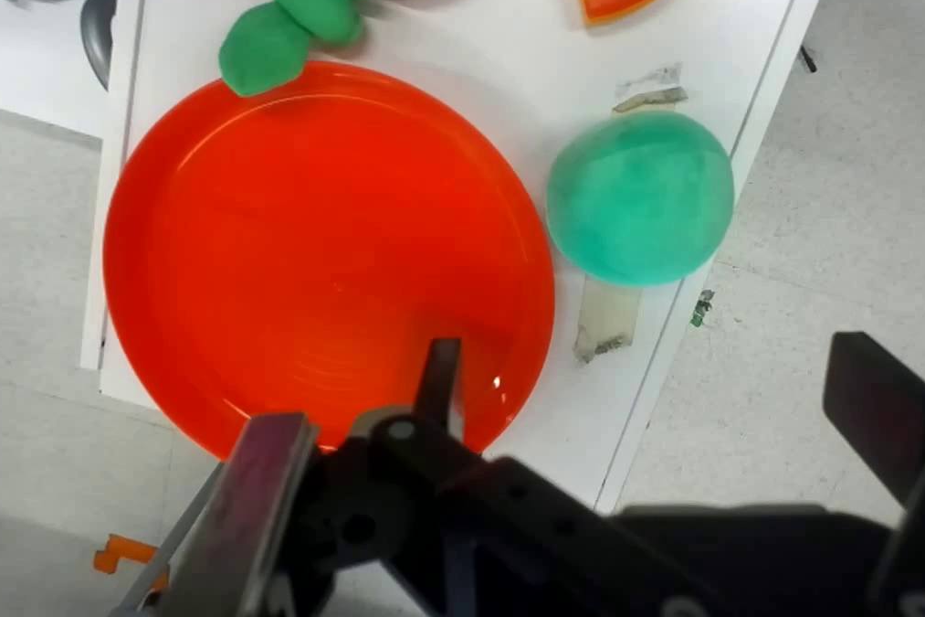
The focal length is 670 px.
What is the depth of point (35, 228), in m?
1.19
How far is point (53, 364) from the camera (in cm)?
127.5
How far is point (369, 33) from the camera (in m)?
0.27
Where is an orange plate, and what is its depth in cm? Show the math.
Location: (327, 234)
Edge pixels: (104, 265), (548, 251)
Size in the image = sqrt((548 - 104)^2 + (265 - 251)^2) = 444 px
Real size: about 18.4 cm
Distance = focal length * real size / size in the image = 670 * 18.4 / 444 = 27.8 cm
